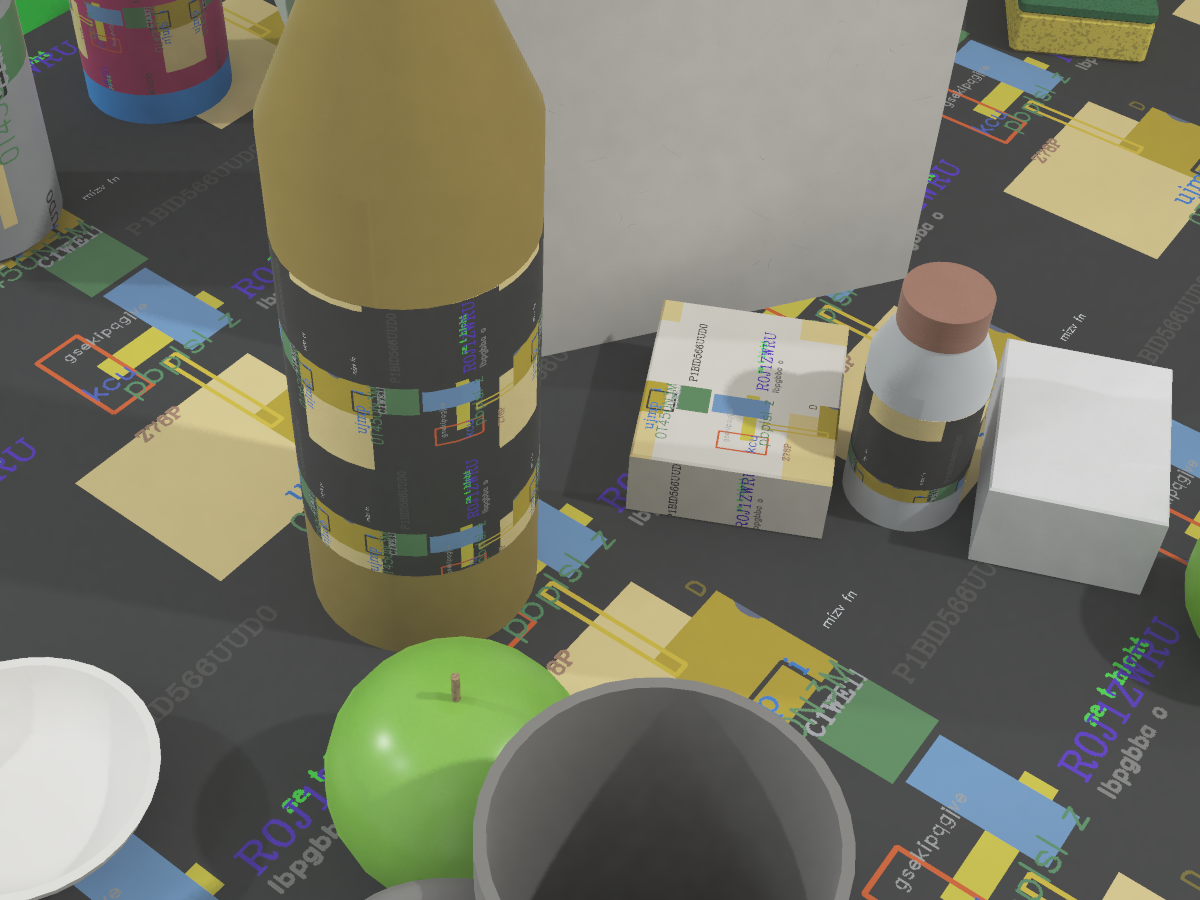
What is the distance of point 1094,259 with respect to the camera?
0.71 metres

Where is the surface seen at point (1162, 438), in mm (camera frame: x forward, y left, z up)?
(585, -192, 4)

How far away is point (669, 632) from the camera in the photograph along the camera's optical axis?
567mm

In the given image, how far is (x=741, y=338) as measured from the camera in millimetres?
624

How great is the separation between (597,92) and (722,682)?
7.88 inches

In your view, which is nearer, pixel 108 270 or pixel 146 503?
pixel 146 503

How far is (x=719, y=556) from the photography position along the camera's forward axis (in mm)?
590

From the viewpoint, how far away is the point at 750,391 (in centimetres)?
60.6

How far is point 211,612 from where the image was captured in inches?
22.25

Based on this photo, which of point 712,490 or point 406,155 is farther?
point 712,490

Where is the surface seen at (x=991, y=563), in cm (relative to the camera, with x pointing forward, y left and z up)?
(59.1, -13.5, -3.9)

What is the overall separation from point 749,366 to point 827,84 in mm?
103

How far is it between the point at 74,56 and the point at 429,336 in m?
0.41

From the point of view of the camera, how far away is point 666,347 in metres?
0.62

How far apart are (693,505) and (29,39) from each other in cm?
40.8

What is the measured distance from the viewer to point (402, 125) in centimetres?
41.5

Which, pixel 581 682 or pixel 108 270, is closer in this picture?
pixel 581 682

